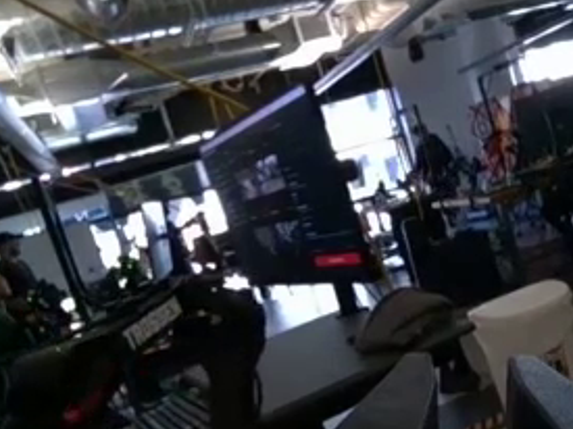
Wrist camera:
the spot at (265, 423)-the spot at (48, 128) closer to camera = The spot at (265, 423)
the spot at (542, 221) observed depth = 4.8 meters
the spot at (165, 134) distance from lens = 5.3 meters
